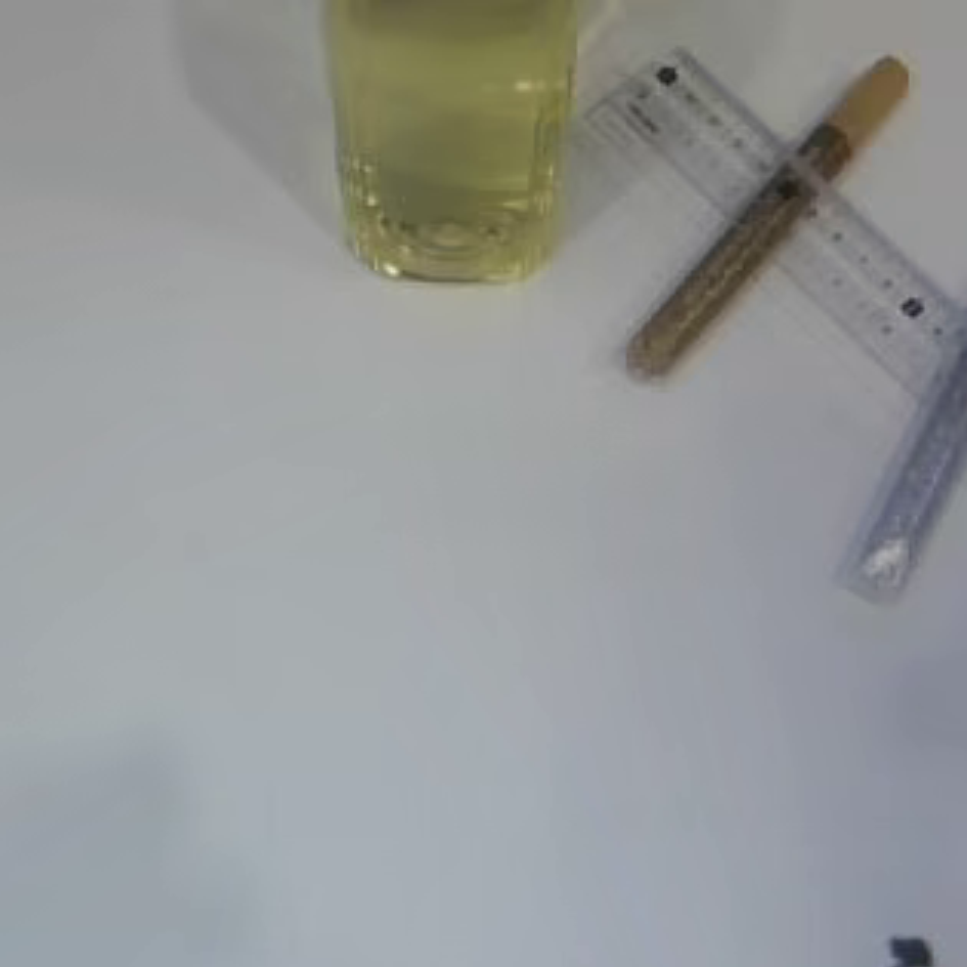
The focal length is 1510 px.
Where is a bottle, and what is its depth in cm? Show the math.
Pixel: (449, 90)
Edges: (339, 141), (560, 141)
Apparent span = 560 - 339 = 221 px
True span ~ 5.6 cm
Depth = focal length * true span / apparent span = 1510 * 5.6 / 221 = 38.3 cm
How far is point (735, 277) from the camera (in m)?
0.433
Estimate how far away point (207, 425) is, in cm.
41.6
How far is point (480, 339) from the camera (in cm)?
43.0
